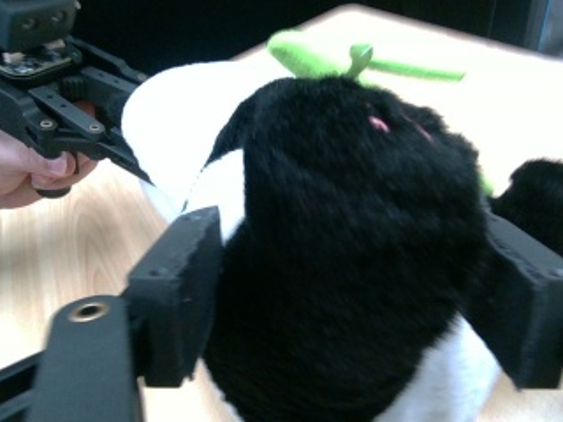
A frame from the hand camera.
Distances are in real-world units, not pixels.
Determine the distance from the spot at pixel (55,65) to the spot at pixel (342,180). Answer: approximately 22.4 centimetres
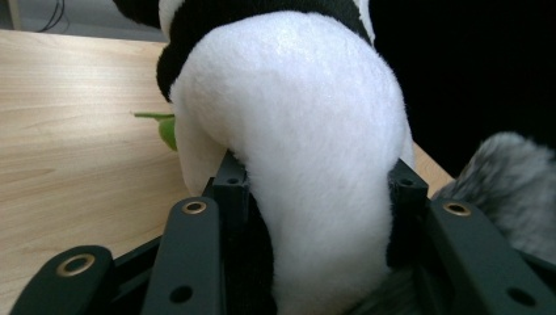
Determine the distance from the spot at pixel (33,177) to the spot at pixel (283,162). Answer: approximately 20.8 centimetres
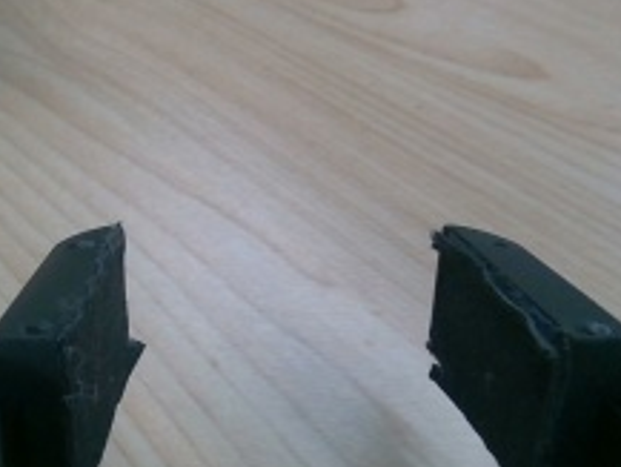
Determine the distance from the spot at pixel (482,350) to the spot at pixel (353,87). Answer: approximately 11.9 centimetres
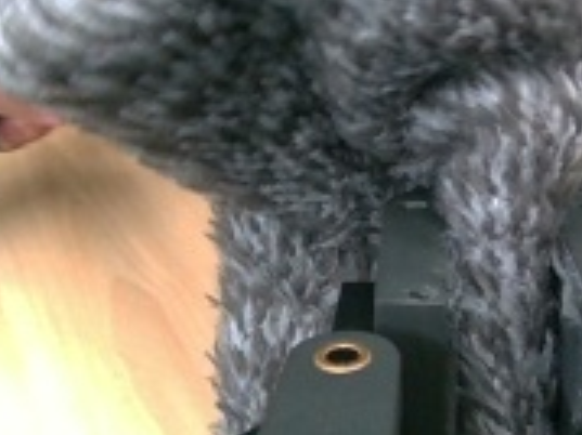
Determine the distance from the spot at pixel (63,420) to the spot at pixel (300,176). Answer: approximately 21.7 centimetres
